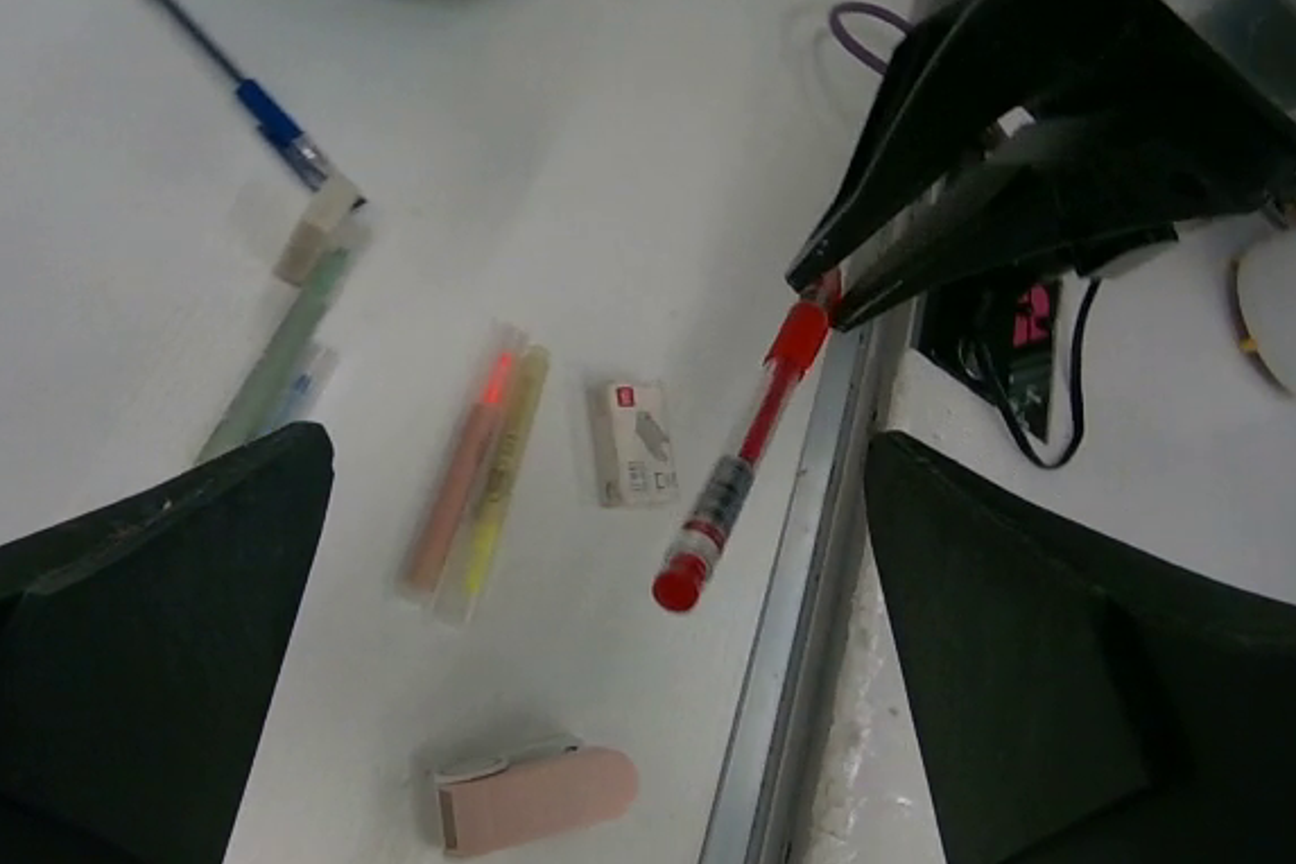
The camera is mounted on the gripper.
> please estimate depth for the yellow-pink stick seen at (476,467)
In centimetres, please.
34.9 centimetres, roughly.
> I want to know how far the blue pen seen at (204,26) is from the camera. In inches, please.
It's roughly 13.9 inches from the lens.
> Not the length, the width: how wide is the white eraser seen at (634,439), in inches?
About 1.3 inches, judging by the image.
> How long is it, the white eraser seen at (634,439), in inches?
close to 2.1 inches
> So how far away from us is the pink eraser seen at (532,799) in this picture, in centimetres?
Looks like 29.4 centimetres.
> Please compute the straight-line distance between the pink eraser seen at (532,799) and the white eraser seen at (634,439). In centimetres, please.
My estimate is 14.5 centimetres.
